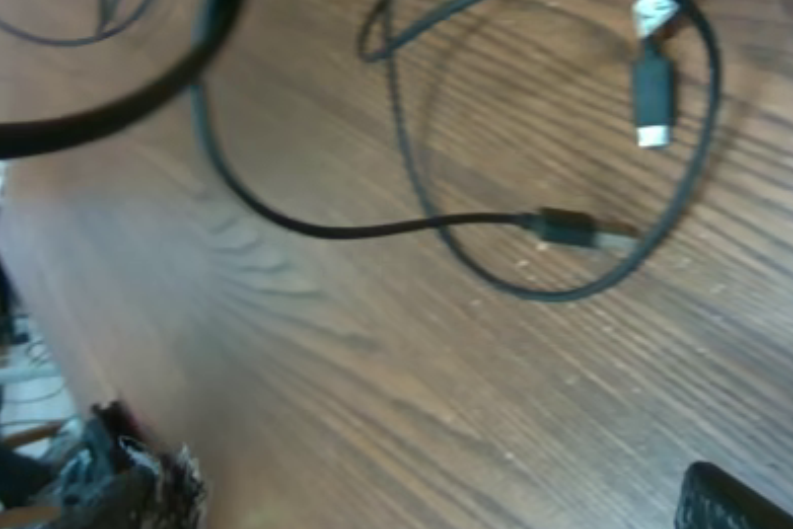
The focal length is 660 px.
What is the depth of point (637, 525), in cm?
21.4
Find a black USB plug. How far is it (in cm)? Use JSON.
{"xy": [650, 71], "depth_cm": 20.6}
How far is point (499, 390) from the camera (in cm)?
25.4
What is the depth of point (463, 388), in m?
0.267
